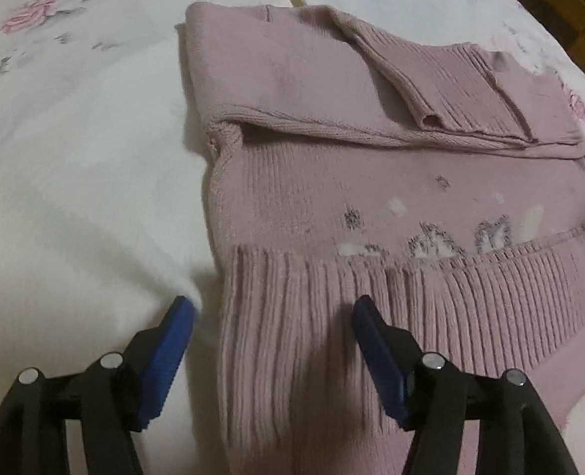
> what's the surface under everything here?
soft fabric, pale with some floral print
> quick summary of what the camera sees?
A dusty pink knit garment with a ribbed edge lies partly folded on pale, floral-printed fabric, with two black gripper fingers in front of it.
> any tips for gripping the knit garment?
pinch a fold gently, don't snag the knit
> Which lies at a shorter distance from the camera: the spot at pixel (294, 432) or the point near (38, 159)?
spot at pixel (294, 432)
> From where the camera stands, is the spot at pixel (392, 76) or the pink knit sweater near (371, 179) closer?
pink knit sweater near (371, 179)
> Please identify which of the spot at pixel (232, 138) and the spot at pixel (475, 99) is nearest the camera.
spot at pixel (232, 138)
